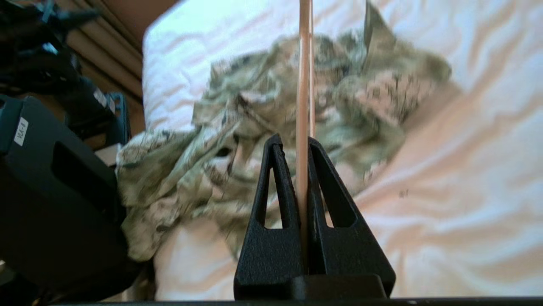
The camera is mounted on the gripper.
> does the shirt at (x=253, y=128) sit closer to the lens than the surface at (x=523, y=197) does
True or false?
false
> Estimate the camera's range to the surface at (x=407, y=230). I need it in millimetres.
295 millimetres
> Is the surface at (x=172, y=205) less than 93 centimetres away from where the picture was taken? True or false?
true
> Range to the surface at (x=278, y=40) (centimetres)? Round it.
52 centimetres
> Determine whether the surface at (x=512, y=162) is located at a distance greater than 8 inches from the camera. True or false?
true
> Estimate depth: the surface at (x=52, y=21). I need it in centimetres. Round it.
49 centimetres
